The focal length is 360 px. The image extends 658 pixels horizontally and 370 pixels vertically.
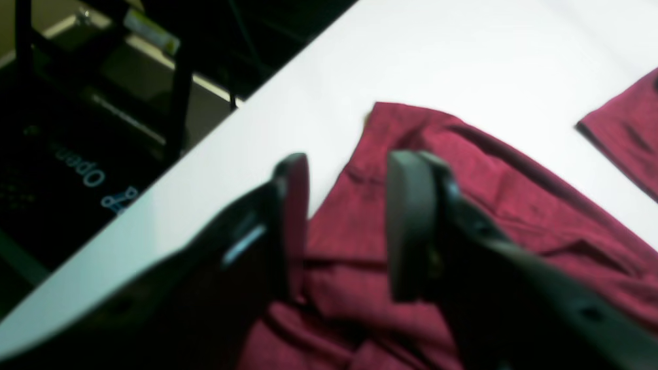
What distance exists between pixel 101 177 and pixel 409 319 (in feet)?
2.444

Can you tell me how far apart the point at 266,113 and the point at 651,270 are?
284mm

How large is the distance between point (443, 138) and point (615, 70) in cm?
19.4

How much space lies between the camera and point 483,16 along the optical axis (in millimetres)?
352

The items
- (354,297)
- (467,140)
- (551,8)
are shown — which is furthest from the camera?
(551,8)

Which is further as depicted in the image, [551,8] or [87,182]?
[87,182]

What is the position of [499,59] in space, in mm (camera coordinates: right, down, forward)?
(155, -114, 317)

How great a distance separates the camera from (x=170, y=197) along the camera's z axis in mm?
238

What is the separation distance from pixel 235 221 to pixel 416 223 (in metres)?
0.044

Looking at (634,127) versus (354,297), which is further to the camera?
(634,127)

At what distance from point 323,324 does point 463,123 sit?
181 millimetres

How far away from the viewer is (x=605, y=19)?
35.4 cm

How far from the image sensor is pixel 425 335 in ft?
0.610

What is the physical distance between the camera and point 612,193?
239 millimetres

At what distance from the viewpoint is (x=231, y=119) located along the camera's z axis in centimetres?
27.5

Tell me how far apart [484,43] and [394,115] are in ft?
0.439

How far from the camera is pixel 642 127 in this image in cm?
27.0

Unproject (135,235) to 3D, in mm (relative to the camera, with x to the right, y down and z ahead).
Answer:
(-117, 31, 223)

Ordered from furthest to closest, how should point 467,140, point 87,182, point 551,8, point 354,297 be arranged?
point 87,182, point 551,8, point 467,140, point 354,297

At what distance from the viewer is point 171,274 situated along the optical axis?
6.8 cm

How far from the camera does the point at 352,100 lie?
0.287m

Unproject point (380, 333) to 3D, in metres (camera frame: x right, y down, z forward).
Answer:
(0.029, 0.082, 0.191)
